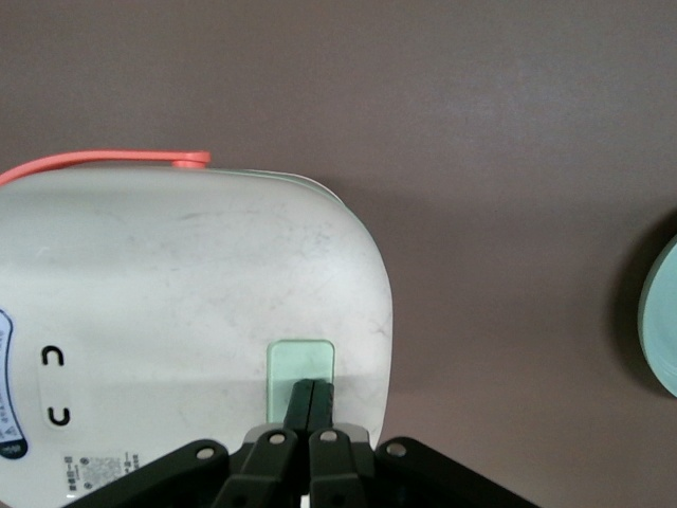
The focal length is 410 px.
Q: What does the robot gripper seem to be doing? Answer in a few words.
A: Pressing the appliance's button
Q: What's the spatial distance between the spot at pixel (80,162) and the pale mint-green button at pixel (302,366) (centimeters)? Digits only.
A: 13.7
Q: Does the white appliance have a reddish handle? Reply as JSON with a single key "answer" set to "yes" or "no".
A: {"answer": "yes"}
Q: Answer this for the image: the spot at pixel (80,162) closer to the camera than the spot at pixel (86,344)?
A: no
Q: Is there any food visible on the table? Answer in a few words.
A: No, none is visible.
